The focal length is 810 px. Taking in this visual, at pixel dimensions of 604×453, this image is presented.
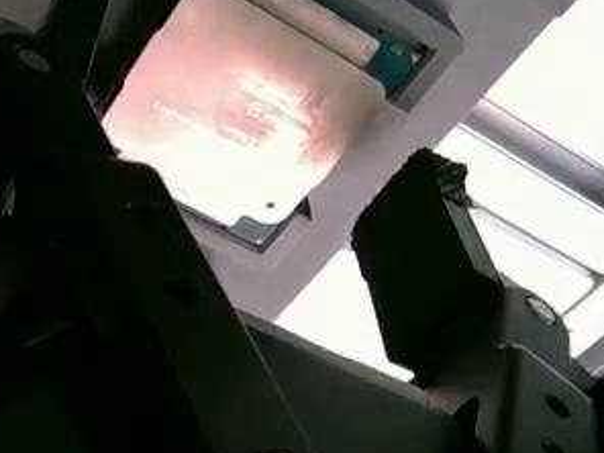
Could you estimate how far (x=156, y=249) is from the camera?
8.2cm

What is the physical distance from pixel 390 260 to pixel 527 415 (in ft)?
0.177

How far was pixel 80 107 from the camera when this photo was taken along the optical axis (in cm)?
10.3

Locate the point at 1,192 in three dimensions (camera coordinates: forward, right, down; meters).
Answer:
(0.100, -0.038, -0.004)

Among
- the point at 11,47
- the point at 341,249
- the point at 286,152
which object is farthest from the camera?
the point at 341,249

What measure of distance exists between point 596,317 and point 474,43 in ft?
0.310

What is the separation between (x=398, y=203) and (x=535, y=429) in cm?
6.4

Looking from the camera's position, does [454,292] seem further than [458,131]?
No

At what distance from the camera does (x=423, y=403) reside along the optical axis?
3.78 inches

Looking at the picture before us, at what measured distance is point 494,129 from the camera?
0.603 feet

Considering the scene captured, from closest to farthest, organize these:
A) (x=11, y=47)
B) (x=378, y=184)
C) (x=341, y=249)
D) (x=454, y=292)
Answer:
(x=11, y=47), (x=454, y=292), (x=378, y=184), (x=341, y=249)

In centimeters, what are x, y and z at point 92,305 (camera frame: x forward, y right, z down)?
(8.0, -2.1, 0.8)

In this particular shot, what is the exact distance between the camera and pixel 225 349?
0.245ft

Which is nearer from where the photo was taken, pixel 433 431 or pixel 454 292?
pixel 433 431

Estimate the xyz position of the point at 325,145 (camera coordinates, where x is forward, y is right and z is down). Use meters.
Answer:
(0.155, 0.004, -0.015)

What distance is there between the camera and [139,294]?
75 mm

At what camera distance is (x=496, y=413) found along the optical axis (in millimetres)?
94

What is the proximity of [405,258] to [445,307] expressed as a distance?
0.048 feet

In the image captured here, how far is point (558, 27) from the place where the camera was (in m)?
0.169

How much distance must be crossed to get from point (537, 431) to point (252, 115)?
0.259 feet

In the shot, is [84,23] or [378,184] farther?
[378,184]

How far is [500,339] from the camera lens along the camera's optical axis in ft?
0.371

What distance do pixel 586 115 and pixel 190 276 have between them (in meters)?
0.129
